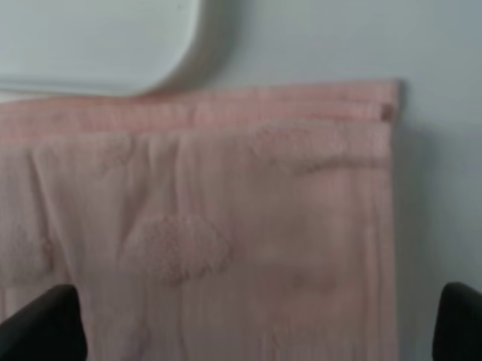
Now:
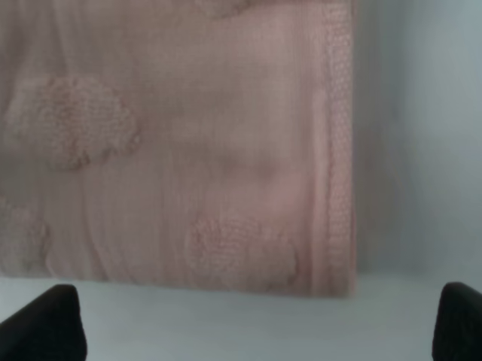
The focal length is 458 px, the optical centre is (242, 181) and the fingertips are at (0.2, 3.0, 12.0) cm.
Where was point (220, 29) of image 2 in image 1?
[296, 184]
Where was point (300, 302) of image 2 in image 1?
out of view
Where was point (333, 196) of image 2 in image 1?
[382, 305]
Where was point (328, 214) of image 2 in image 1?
[379, 320]
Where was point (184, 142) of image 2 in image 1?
[265, 263]
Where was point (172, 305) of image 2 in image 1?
out of view
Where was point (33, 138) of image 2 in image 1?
[146, 259]
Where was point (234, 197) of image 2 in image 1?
[304, 306]
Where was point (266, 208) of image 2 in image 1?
[329, 315]
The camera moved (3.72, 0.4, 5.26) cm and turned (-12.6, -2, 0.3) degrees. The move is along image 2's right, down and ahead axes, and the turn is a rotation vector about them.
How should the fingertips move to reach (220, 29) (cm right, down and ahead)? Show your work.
Match in image 1: (296, 184)
Lens distortion: small
With the camera's turn undone = (296, 184) rotated by (12.6, 2, -0.3) degrees = (314, 81)
Parallax in x = 314 − 220 = 94 px
Pixels from centre = 314 − 242 = 72 px
Depth = (focal length × move right − pixels from centre × move ahead) / parallax = (458 × 3.72 − 72 × 5.26) / 94 = (1703.76 − 378.72) / 94 = 1325.04 / 94 = 14.1 cm
Right of the camera = (x − centre x) × depth / focal length = (220 − 242) × 14.1 / 458 = -0.7 cm
Down from the camera = (y − centre y) × depth / focal length = (29 − 181) × 14.1 / 458 = -4.7 cm
Offset = (right, down, depth) − fingertips = (-0.7, -4.7, 14.1) − (0.2, 3.0, 12.0) = (-0.9, -7.7, 2.1) cm
Between the fingers? no
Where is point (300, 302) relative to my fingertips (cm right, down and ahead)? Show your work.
Match in image 1: out of view, so can't triangulate
Depth by eye ≈ 16.4 cm
Right of the camera = (x − centre x) × depth / focal length = (300 − 242) × 16.4 / 458 = 2.1 cm
Down from the camera = (y − centre y) × depth / focal length = (302 − 181) × 16.4 / 458 = 4.3 cm
Offset = (right, down, depth) − fingertips = (2.1, 4.3, 16.4) − (0.2, 3.0, 12.0) = (1.9, 1.3, 4.4) cm
Between the fingers? no
